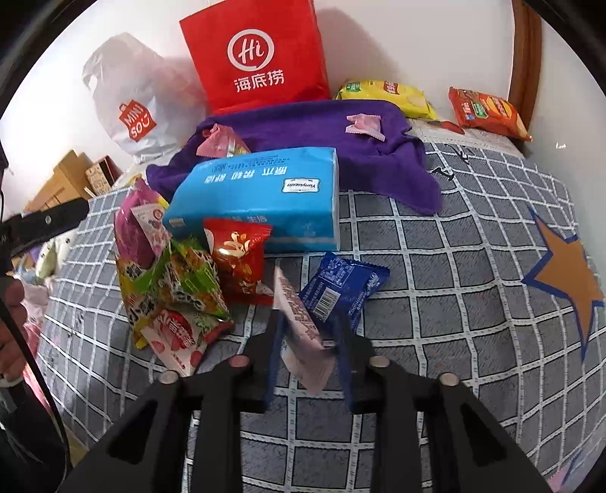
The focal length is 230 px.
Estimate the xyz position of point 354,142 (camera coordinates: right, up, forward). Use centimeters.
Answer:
(6.2, 15.6, 28.3)

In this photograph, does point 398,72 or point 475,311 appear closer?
point 475,311

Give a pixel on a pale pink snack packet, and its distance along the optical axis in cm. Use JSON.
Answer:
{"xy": [303, 338], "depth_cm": 9.7}

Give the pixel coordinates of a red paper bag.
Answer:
(258, 53)

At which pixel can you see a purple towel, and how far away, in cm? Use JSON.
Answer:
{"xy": [326, 140], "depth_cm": 30.1}

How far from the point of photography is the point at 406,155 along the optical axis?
0.685 ft

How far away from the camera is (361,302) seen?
0.524ft

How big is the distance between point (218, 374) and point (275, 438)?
9.7 cm

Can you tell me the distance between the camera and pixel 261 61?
0.934ft

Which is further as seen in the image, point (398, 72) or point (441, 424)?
point (398, 72)

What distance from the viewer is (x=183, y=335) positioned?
153 millimetres

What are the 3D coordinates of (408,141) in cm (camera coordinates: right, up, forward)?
(11.3, 13.1, 22.0)

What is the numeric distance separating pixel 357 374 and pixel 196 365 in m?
0.137

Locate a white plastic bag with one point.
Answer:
(129, 102)

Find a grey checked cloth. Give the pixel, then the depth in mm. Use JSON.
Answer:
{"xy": [474, 266], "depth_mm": 168}

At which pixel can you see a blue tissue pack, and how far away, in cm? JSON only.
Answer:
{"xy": [261, 197], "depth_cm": 16.8}

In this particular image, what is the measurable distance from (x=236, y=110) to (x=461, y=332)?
479 mm

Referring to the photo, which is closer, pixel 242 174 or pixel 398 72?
pixel 242 174

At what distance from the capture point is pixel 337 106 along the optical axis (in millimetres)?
332

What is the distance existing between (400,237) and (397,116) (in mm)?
213

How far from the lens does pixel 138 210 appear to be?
0.191 meters

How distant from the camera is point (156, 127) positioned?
0.346 metres

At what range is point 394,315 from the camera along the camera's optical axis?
161mm
